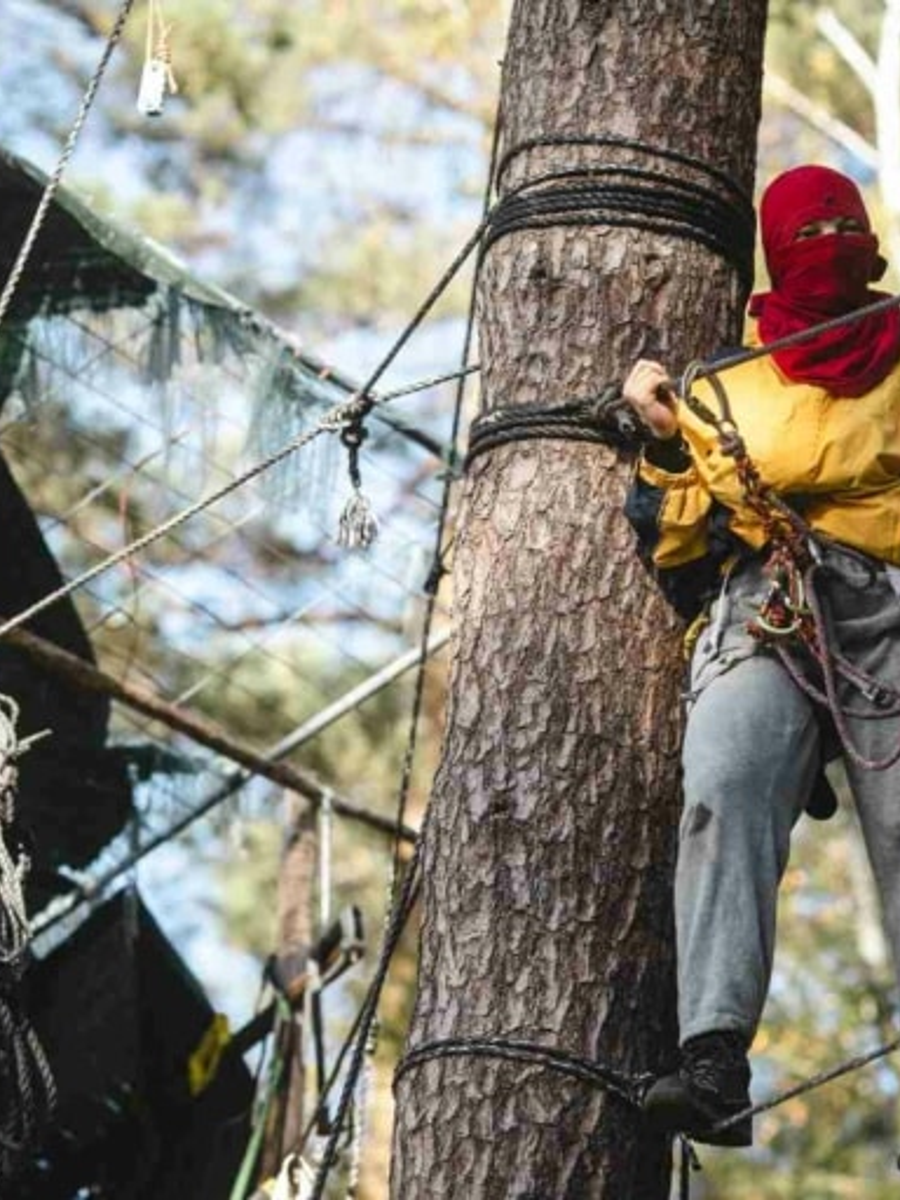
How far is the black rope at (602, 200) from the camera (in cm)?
741.4
